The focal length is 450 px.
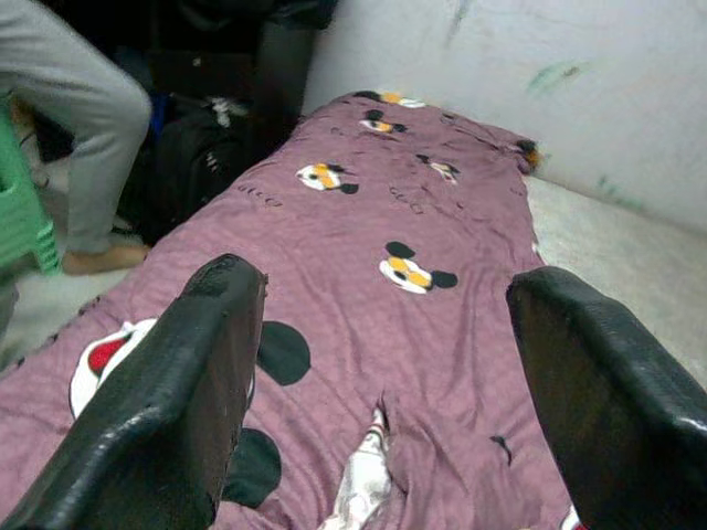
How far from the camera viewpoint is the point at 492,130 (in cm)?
132.3

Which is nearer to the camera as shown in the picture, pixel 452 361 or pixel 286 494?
pixel 286 494

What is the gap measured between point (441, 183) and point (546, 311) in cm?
99.1

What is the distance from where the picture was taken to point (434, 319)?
2.134ft

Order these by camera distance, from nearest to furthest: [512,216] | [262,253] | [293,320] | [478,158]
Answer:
[293,320] < [262,253] < [512,216] < [478,158]

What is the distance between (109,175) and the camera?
3.134 ft

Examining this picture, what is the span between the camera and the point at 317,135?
109.2cm

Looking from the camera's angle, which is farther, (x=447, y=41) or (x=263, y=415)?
(x=447, y=41)

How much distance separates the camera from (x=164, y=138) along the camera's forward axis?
1.041 meters

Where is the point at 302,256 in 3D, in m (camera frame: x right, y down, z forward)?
(-0.080, -0.006, 0.697)

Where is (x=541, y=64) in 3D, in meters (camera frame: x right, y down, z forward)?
(0.517, -0.541, 1.240)

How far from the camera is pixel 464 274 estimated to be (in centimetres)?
76.9

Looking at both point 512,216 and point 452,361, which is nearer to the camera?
point 452,361

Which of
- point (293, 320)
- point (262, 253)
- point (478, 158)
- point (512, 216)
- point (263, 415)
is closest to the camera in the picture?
point (263, 415)

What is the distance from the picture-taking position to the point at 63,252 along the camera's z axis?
1.077 m

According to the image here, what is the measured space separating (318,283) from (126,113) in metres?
0.581

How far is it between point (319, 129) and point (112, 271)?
2.027ft

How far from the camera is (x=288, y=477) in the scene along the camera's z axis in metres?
0.399

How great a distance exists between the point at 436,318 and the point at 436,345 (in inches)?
2.25

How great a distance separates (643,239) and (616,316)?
4.381 ft

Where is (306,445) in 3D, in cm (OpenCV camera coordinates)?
(-4.5, 17.5, 42.9)

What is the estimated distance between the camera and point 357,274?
0.694 metres

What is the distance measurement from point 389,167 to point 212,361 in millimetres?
1010
